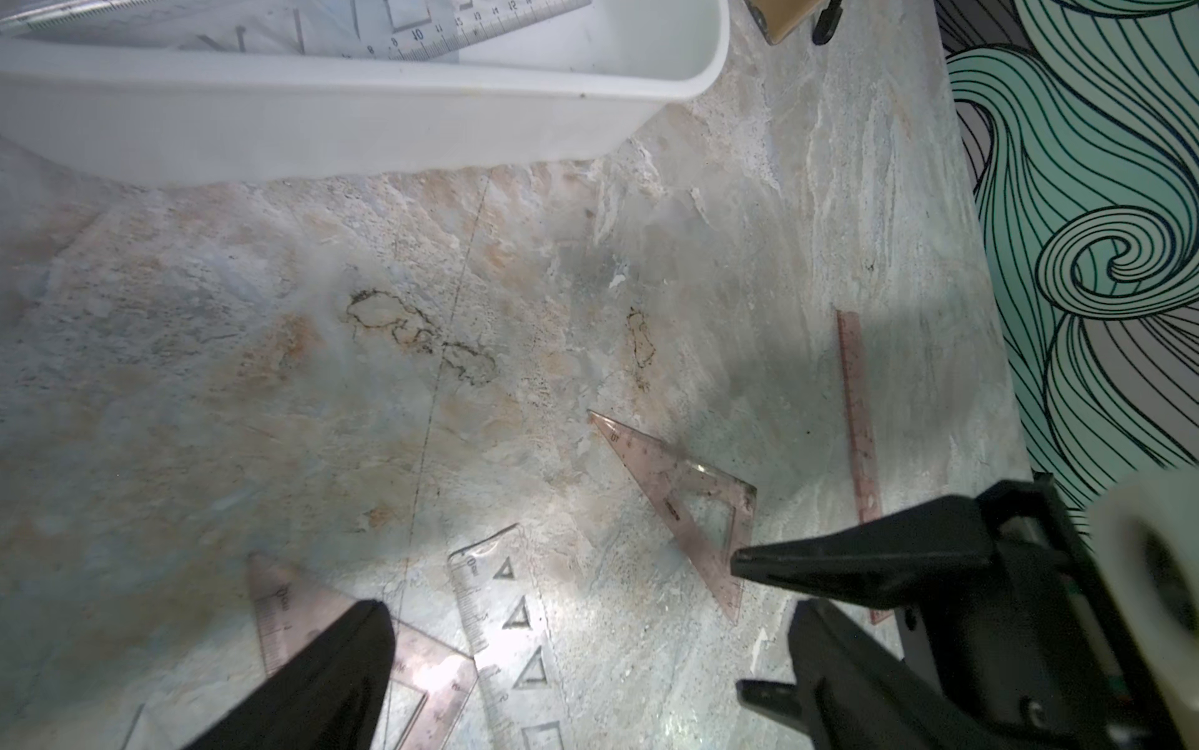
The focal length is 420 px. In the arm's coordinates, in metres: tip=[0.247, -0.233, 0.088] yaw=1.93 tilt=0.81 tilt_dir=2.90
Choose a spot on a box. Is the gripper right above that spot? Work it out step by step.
Box: pixel (325, 124)
Spot straight below the gripper: (487, 553)
Gap right in the picture ≈ -0.062 m
Gap up in the picture ≈ 0.116 m
Picture right, in the arm's axes = (cos(yaw), sin(yaw)) = (cos(1.93), sin(1.93)) = (-0.352, 0.936)
Picture up, in the arm's axes = (-sin(yaw), cos(yaw)) = (-0.936, -0.352)
Move = gap right × picture right + gap up × picture up = -0.062 × (-0.352, 0.936) + 0.116 × (-0.936, -0.352) = (-0.087, -0.099) m
Goal = tip + move = (0.247, -0.233) + (-0.087, -0.099) = (0.160, -0.332) m
Length of the move = √((-0.087)² + (-0.099)²) = 0.132 m
Lined up (within 0.02 m)? 0.132 ≥ 0.02, so no
